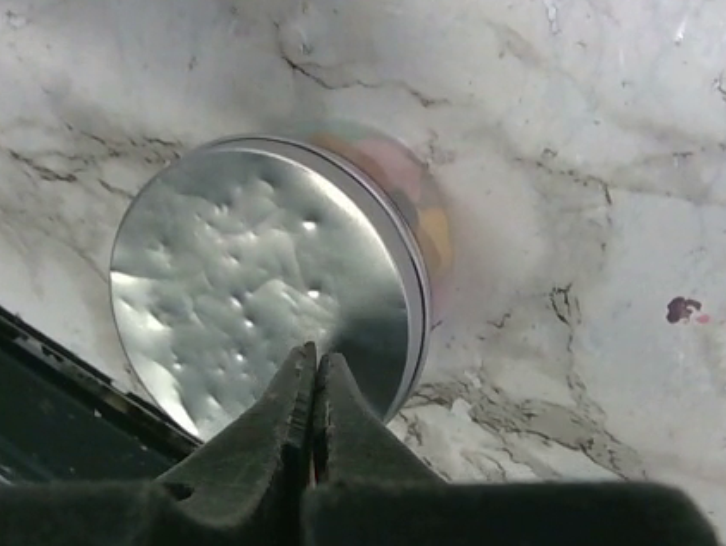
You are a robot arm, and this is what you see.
Q1. distance from fingertips to the dented silver lid?
A1. The dented silver lid is 0.033 m away.

